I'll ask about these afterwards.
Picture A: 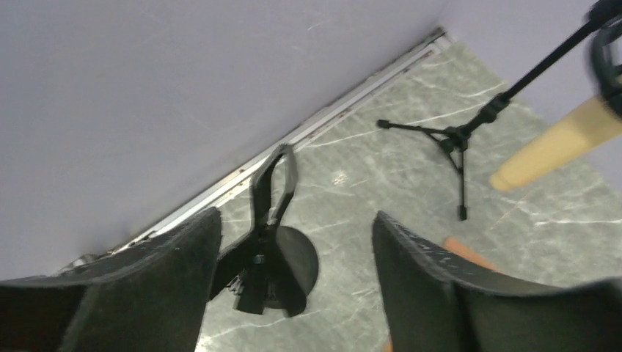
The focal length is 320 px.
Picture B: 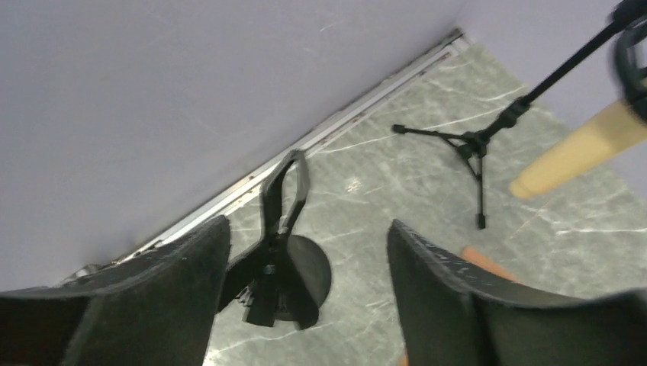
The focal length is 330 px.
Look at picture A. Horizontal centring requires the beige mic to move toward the left.
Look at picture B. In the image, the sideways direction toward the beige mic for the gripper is right.
